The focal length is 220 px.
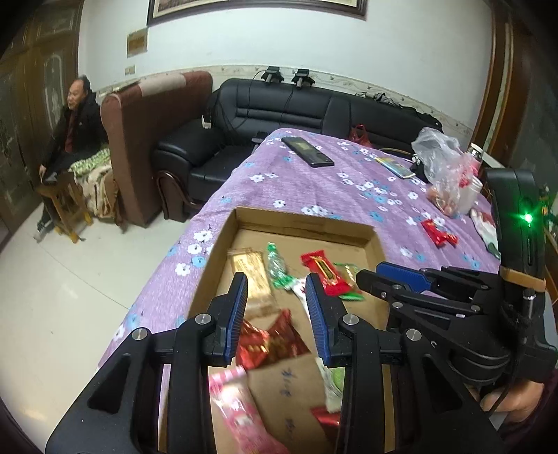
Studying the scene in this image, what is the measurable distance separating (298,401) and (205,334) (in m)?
0.149

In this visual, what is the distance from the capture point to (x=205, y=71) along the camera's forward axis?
138.1 centimetres

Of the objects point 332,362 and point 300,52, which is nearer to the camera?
point 332,362

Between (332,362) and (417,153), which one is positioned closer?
(332,362)

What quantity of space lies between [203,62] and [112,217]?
1.441 meters

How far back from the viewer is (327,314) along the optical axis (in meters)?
0.082

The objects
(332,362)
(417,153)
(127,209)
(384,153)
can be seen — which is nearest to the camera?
(332,362)

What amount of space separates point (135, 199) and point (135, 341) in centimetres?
134.9

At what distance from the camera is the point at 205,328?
0.068 meters

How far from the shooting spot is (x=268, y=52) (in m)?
1.252

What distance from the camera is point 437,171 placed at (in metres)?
0.441

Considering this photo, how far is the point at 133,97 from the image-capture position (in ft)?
2.507

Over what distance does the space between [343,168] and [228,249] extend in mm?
366

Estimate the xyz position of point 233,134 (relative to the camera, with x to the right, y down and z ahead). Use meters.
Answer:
(-0.298, -0.651, 1.387)

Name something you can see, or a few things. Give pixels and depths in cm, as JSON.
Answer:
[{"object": "box", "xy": [369, 240], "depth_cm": 29.5}, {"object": "red packet", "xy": [276, 340], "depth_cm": 16.9}]

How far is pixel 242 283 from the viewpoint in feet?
0.342

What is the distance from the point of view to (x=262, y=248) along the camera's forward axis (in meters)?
0.284

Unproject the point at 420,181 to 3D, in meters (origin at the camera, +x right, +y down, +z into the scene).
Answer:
(0.417, -0.134, 0.513)
